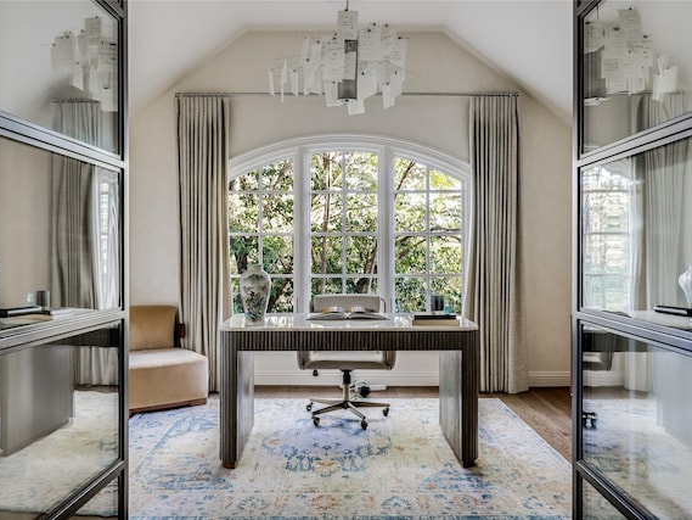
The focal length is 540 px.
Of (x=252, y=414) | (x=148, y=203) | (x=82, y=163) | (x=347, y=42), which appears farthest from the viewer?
(x=148, y=203)

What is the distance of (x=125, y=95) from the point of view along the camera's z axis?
2.00 metres

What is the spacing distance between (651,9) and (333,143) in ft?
11.5

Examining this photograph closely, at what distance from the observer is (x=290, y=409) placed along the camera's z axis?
13.6ft

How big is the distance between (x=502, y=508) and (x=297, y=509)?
96 cm

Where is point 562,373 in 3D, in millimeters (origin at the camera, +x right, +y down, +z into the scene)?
(1959, 1024, 4938)

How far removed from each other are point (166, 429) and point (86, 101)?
259cm

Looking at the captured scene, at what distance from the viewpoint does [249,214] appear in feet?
16.4

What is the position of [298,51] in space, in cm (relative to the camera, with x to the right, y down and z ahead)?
(-43, -187, 489)

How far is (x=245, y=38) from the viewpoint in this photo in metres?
4.84

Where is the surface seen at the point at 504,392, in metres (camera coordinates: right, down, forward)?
(1.39, 1.16, 4.78)

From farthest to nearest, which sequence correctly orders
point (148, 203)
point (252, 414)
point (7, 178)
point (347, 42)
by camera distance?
point (148, 203) > point (252, 414) > point (347, 42) > point (7, 178)

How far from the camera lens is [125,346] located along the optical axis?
202 cm

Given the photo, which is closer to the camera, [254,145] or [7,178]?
[7,178]

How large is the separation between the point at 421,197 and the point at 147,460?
314 centimetres

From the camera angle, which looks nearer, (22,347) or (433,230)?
(22,347)

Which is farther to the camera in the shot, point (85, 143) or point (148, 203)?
point (148, 203)

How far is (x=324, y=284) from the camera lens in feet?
16.4

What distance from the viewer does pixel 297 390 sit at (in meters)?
4.80

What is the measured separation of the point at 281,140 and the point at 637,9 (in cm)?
355

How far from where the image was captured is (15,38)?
137 cm

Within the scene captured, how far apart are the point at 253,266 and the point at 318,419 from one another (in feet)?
3.99

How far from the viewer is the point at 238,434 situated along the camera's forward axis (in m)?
3.06
